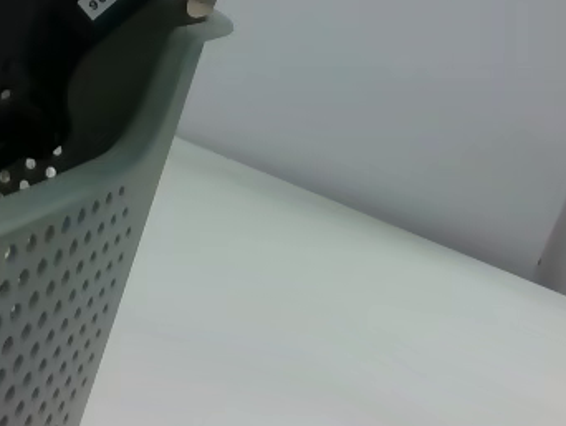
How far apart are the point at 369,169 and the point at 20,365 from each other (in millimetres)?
599

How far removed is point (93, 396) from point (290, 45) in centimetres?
45.6

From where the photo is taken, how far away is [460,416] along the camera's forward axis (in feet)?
1.832

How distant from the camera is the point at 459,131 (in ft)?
2.739

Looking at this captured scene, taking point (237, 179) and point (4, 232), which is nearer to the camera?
point (4, 232)

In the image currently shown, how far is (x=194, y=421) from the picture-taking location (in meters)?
0.469

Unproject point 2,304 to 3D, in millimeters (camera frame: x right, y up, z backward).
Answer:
(-71, -23, -253)

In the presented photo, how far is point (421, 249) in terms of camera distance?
0.796m

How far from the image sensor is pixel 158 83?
29.8 cm

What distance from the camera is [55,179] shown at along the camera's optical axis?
256mm

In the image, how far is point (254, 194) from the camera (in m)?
0.795

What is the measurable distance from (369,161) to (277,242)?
17.4 centimetres

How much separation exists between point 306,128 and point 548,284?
0.778 ft

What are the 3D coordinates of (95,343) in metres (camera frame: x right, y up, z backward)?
(-0.067, -0.047, -0.355)

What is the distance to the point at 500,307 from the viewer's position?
73.2 centimetres

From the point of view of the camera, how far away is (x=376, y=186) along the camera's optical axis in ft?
2.825

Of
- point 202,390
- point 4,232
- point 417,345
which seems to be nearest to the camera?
point 4,232

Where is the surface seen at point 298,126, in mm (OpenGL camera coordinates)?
(13, 74, -863)

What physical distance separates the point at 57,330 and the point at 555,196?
604 mm

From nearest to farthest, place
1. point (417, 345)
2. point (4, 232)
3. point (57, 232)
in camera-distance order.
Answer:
point (4, 232)
point (57, 232)
point (417, 345)

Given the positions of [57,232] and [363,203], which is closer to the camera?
[57,232]

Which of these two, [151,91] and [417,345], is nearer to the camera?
[151,91]

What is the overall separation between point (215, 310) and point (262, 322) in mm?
28
